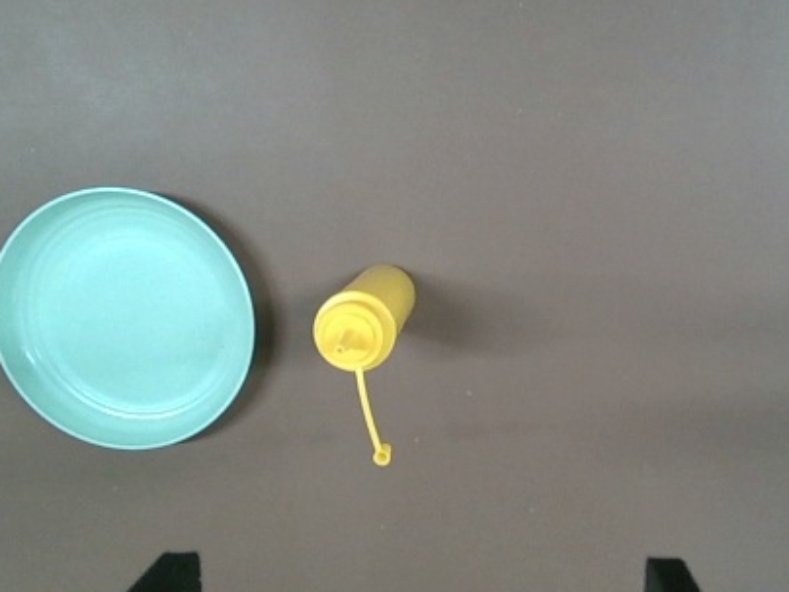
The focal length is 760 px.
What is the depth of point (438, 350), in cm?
57.7
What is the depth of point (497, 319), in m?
0.57
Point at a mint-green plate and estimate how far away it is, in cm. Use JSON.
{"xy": [120, 305], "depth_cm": 57.4}
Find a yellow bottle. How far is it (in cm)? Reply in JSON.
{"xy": [360, 323], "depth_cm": 42.3}
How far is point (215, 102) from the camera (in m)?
0.55
